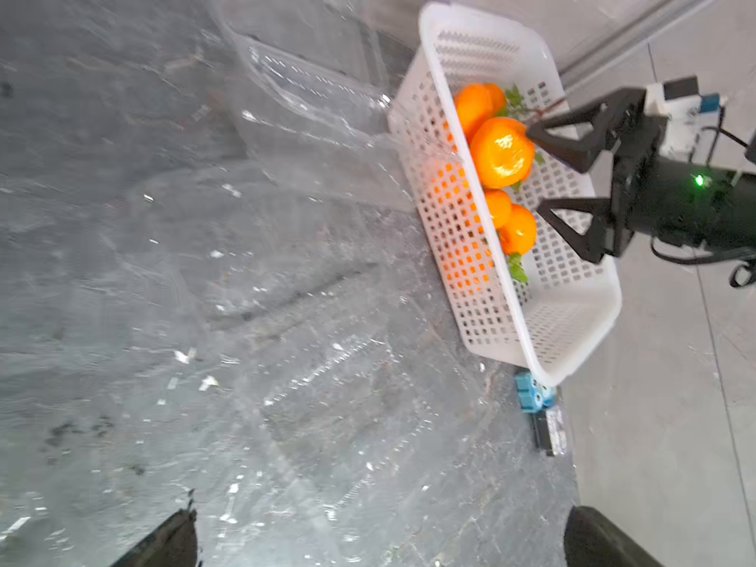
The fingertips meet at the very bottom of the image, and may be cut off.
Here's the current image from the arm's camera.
Quick one: in the hand's frame, is the orange near <501, 149> up or down from the tool line, and how far (centimetres)? Use signs: + is down.
-6.2
Along the tool's pointing axis, how far past the tip is the orange near <501, 149> (centimetres)?
36.8
State the lateral offset of the orange near <501, 149> with respect to the gripper tips. I need it in centimetres. Use signs: + is right.
12.2
How far from the tips of my gripper is the white basket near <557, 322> (centimetres)?
44.6
